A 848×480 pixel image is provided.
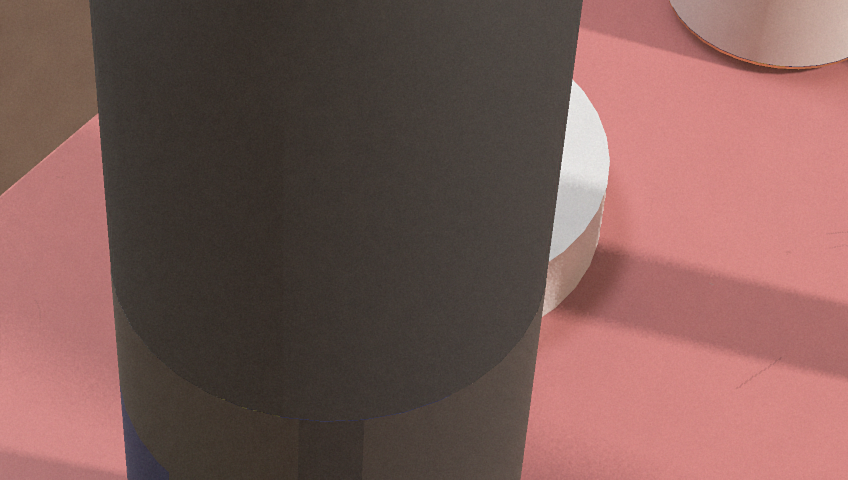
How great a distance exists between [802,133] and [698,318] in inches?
3.38

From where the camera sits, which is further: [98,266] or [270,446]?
[98,266]

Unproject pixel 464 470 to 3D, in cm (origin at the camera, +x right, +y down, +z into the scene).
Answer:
(0.8, 4.6, 46.3)

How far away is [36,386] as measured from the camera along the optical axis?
2.076ft

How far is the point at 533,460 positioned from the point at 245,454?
190 mm

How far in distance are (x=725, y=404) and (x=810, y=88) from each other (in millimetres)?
134

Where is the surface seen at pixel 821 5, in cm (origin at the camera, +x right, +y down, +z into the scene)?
(12.2, -7.2, 70.8)

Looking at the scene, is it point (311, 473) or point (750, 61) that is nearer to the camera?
point (311, 473)

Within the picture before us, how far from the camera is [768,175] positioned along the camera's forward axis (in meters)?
0.701

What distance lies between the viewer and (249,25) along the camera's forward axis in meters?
0.373

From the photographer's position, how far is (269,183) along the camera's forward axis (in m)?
0.388

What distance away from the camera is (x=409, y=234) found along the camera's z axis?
1.310 ft

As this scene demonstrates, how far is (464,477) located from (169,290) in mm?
79

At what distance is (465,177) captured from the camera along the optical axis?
0.395 metres

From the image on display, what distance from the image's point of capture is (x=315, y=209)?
1.284 feet

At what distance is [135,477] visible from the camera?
1.611 feet

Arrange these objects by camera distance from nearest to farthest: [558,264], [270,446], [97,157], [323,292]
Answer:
[323,292] < [270,446] < [558,264] < [97,157]

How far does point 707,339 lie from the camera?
656 millimetres

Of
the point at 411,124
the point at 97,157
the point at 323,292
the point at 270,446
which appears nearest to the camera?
the point at 411,124

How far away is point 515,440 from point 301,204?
0.109 meters

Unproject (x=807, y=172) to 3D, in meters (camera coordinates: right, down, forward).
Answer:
(0.117, -0.021, 0.702)

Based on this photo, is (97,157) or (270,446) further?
(97,157)

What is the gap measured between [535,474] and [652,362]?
0.053 metres
